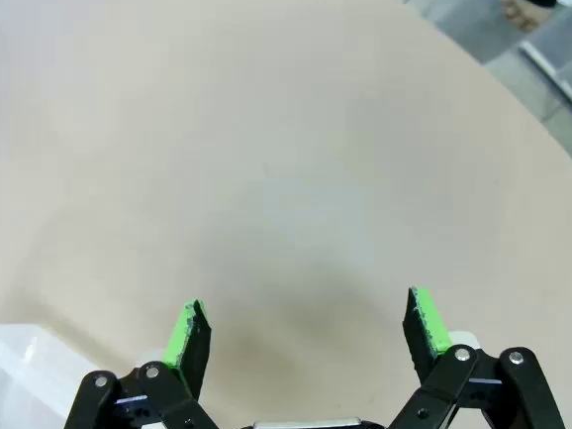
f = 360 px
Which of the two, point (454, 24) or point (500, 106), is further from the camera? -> point (454, 24)
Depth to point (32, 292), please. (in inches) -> ~8.7 inches
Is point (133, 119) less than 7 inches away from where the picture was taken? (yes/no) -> no
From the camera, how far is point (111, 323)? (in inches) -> ~9.0 inches
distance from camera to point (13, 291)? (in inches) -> ~8.6 inches
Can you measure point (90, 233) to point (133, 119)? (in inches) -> ~3.5 inches
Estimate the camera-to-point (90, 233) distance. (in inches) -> ~9.2 inches
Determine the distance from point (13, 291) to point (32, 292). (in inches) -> ~0.8 inches
